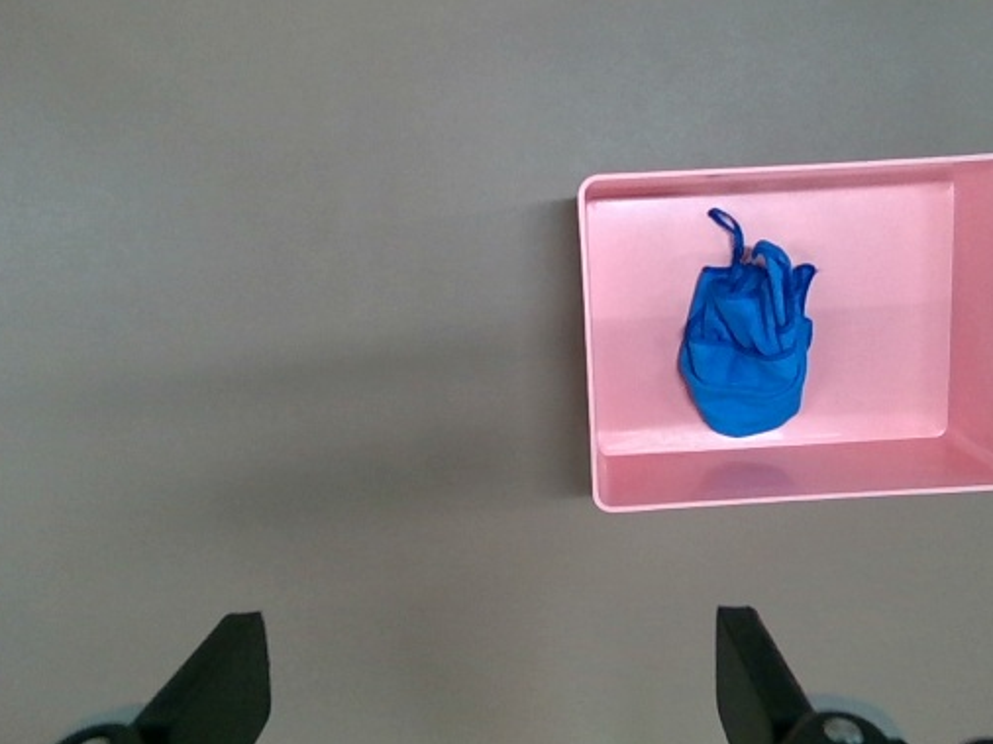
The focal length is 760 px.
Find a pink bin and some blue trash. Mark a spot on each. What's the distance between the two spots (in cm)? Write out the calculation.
Pink bin: at (889, 265), depth ≈ 62.2 cm
Blue trash: at (742, 354), depth ≈ 61.2 cm
Gap in the image plane ≈ 14.4 cm
Depth gap = 62.2 − 61.2 = 1.0 cm
Distance = √(gap in the image plane² + depth gap²) = √(14.4² + 1.0²) = 14.4 cm
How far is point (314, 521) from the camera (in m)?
0.66
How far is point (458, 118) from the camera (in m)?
0.60
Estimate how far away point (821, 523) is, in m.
0.66
